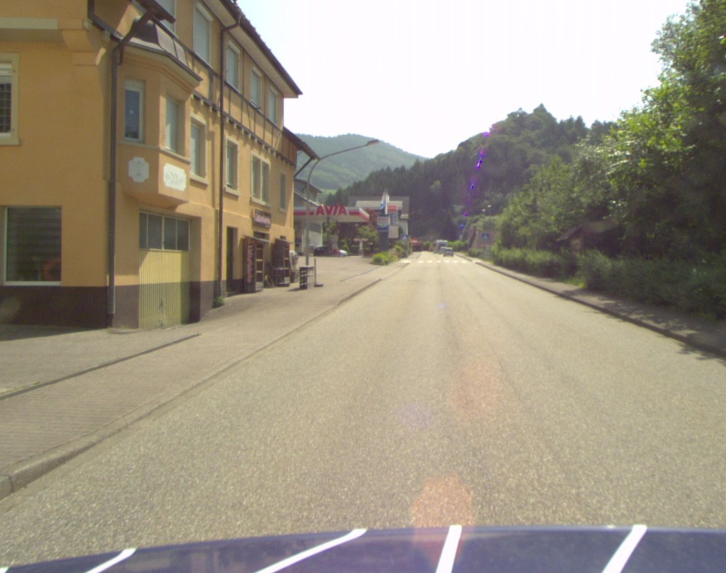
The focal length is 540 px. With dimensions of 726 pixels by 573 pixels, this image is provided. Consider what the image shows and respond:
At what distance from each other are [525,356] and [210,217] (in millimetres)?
11235

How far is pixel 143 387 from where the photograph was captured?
734cm

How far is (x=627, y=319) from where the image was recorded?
11807 millimetres

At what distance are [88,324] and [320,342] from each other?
4.63 meters

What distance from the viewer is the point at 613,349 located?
872 cm

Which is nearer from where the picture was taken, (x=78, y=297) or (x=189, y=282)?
(x=78, y=297)

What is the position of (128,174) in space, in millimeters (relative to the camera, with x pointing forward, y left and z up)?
(12262, 4727, 2360)

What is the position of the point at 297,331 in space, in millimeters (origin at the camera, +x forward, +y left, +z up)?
(11881, 1246, -929)

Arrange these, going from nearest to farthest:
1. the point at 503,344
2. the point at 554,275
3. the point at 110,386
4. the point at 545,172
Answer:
the point at 110,386, the point at 503,344, the point at 554,275, the point at 545,172

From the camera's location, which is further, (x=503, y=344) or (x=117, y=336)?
(x=117, y=336)

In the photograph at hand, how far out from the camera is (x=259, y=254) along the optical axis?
20.2 metres

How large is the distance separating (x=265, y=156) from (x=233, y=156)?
3.04 meters

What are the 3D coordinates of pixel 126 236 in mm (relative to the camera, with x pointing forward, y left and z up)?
(12506, 4827, 1081)

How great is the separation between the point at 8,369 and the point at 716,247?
14786mm

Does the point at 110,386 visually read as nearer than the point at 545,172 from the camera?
Yes

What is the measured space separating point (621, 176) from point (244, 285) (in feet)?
42.4

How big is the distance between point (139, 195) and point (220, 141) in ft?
17.9

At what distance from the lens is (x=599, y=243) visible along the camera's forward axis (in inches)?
1051

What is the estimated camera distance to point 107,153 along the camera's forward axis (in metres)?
11.7

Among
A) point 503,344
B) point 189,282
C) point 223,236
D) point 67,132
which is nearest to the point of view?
point 503,344

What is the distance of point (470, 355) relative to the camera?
8.37 metres

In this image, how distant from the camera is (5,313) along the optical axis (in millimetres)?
11922

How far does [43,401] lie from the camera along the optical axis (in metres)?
6.76
